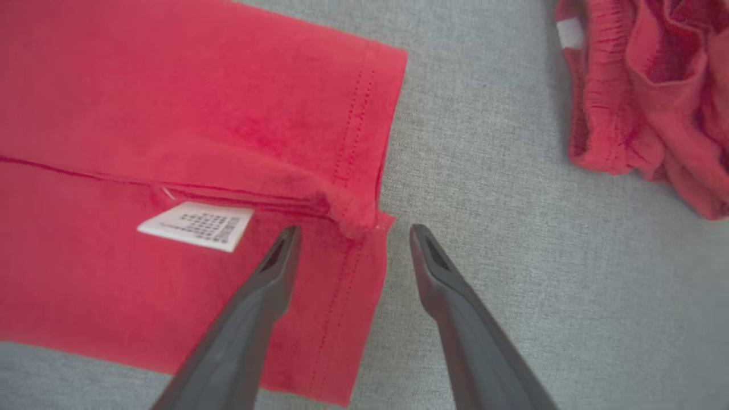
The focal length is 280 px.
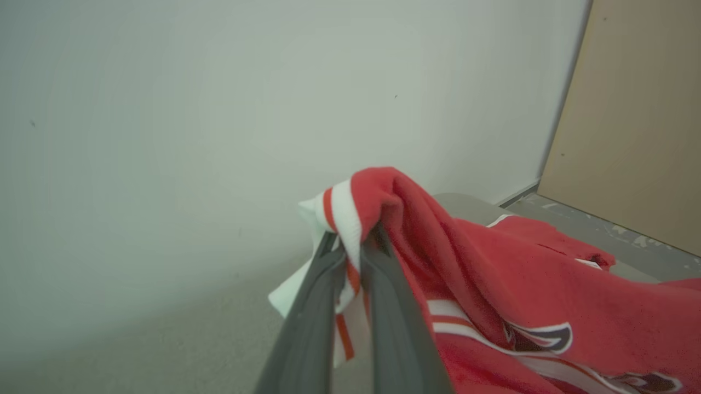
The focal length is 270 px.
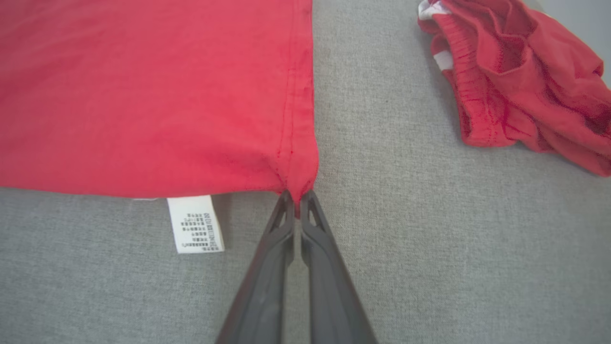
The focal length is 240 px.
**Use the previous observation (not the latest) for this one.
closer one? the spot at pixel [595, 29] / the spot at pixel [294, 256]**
The spot at pixel [294, 256]

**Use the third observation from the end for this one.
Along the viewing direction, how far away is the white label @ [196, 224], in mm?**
93 millimetres

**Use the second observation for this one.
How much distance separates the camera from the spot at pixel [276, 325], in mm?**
287 millimetres

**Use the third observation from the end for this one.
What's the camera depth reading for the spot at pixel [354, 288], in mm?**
127 millimetres

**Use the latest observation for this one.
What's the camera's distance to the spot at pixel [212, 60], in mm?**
169 millimetres

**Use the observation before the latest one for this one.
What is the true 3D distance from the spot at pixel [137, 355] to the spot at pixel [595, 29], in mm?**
1418 millimetres

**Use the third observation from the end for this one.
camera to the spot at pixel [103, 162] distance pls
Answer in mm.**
115 millimetres

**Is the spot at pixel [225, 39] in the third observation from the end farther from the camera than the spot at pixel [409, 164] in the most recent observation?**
No

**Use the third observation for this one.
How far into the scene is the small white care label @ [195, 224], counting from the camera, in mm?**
122 millimetres

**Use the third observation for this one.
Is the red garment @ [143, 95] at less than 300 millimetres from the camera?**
Yes

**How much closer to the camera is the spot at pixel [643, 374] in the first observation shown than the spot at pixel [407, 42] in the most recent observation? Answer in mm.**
41 millimetres

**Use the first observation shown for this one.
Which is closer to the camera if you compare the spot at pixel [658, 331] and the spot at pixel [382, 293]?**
The spot at pixel [382, 293]

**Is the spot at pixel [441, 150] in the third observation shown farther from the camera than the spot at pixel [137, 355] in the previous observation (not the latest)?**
No

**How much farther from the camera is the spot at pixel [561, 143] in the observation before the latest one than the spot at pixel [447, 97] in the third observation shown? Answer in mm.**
878 millimetres

